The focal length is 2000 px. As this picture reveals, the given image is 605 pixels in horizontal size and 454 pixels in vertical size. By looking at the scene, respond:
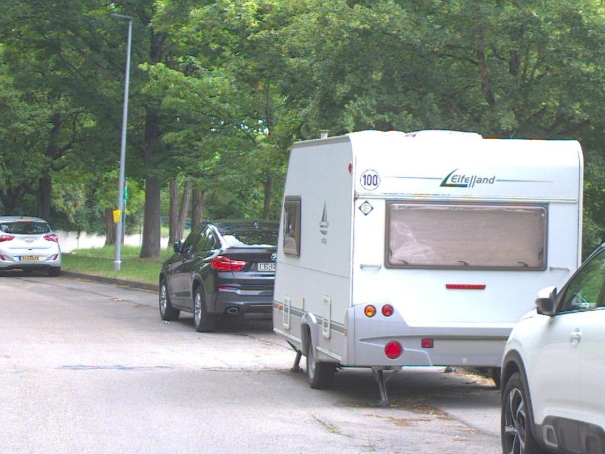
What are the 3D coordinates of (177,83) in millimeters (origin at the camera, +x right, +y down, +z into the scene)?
(-3148, -3608, 50697)

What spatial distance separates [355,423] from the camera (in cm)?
1685

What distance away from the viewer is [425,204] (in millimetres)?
17836

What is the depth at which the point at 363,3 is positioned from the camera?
90.4 ft

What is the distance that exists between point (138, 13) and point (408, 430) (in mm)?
38240

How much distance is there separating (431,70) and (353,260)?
1005cm

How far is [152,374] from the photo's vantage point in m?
21.3

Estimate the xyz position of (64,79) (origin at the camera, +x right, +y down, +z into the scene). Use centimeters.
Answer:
(-628, -385, 5286)

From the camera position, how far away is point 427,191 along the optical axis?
1787 centimetres

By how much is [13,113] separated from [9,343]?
33393 millimetres

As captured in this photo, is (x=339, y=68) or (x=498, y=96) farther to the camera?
(x=498, y=96)

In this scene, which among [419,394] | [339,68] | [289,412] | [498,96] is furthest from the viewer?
[498,96]

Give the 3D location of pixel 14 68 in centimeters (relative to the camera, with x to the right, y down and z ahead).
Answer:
(-850, -466, 5900)

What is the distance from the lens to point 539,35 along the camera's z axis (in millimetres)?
26874

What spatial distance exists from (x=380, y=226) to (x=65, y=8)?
3313 centimetres

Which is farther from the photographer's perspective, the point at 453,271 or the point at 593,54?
the point at 593,54

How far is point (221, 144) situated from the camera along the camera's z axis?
1635 inches

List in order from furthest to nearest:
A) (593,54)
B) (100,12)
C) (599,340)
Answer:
(100,12), (593,54), (599,340)

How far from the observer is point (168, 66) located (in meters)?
50.0

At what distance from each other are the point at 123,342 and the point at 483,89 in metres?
6.82

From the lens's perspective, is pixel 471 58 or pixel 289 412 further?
pixel 471 58

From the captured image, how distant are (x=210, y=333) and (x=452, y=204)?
1143 cm

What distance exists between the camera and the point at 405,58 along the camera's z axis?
29329mm
